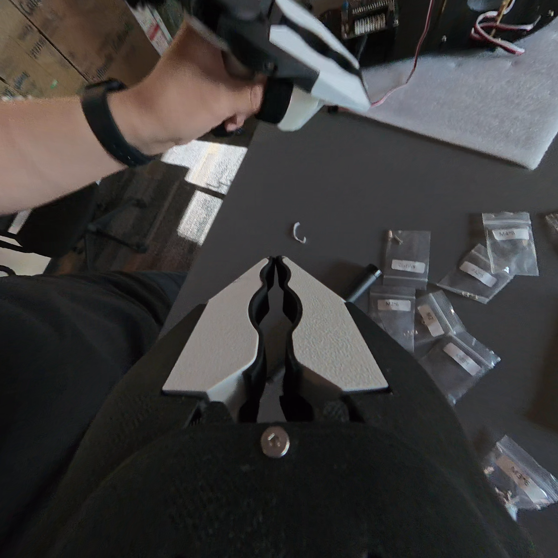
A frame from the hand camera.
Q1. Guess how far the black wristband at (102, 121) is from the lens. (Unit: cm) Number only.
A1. 19.4

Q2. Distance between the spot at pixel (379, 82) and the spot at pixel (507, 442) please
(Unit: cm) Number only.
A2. 40.5

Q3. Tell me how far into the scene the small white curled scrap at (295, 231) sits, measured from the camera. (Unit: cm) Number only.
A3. 28.2

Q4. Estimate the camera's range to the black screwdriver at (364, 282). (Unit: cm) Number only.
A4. 23.4

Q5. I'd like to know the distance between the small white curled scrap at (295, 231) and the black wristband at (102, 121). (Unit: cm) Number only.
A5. 20.1

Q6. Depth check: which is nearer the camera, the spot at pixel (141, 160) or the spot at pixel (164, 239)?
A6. spot at pixel (141, 160)

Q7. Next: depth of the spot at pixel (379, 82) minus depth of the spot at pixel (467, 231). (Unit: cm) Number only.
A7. 6.6

